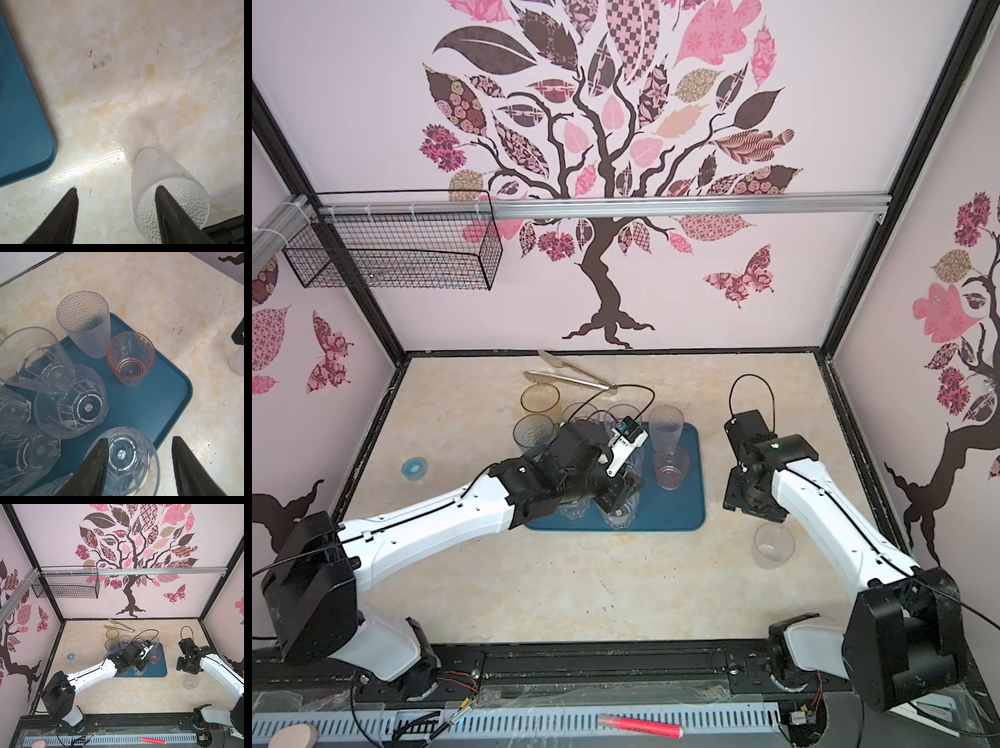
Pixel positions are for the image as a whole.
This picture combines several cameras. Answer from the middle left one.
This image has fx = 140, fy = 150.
Operator: Determine whether the dark teal tray at 153,404 is positioned farther from the camera than pixel 192,312. Return a boolean.
Robot: false
Operator: How far off is pixel 13,286 from whoever took this picture?
Robot: 37.7 centimetres
Operator: Compute the depth of pixel 202,280 in camera coordinates.
Robot: 35.9 centimetres
Operator: Depth reading at pixel 170,317?
Robot: 32.2 centimetres
Operator: Please report the distance between the lens and pixel 228,442.
Robot: 22.9 centimetres
Operator: is pixel 207,276 further away than 80 centimetres from cam
Return a boolean.
Robot: false
Operator: What's the distance between pixel 170,317 and the dark teal tray at 153,404?
Robot: 20.6 centimetres
